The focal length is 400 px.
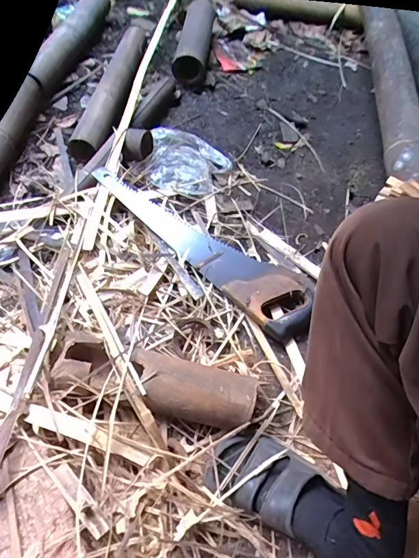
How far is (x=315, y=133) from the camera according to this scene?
1.03m

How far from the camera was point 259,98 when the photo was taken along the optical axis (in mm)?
1094

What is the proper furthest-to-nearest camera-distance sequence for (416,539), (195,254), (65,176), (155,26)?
(155,26), (65,176), (195,254), (416,539)

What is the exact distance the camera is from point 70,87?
1.06 m

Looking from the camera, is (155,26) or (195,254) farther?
(155,26)

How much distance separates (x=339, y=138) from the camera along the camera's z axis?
3.303ft

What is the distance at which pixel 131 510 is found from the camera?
51.9 centimetres

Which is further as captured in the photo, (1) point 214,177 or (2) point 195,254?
(1) point 214,177

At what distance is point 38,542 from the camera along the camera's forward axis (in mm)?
481

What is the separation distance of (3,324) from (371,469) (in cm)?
57.3

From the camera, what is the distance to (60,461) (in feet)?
1.76

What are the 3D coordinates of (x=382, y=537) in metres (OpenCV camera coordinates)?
(0.188, 0.282, 0.438)

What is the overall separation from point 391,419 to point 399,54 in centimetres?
89.9

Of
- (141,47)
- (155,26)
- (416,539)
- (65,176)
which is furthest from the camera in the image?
(155,26)

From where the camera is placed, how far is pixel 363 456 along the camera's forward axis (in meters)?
0.42

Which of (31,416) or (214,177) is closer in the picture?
(31,416)

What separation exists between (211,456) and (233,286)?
28.3cm

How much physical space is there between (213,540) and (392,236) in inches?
18.26

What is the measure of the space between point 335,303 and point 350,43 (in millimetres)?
1223

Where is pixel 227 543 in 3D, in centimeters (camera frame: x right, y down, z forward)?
(2.4, 35.8, 54.5)

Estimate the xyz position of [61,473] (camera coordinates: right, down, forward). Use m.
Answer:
(-0.191, 0.253, 0.524)

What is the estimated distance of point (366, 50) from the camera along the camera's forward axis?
1.21 meters

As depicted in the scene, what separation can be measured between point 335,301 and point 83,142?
0.70 m
